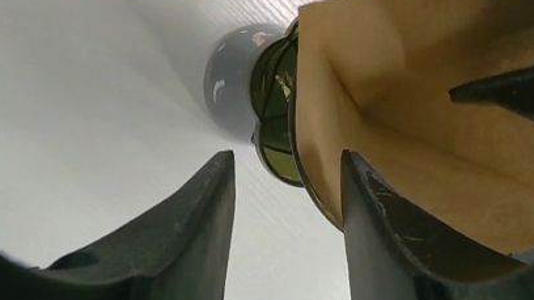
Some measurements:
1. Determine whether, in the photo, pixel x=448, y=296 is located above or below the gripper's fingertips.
Below.
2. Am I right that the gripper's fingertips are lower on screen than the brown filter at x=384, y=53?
Yes.
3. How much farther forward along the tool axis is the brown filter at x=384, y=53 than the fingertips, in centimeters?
5.0 cm forward.
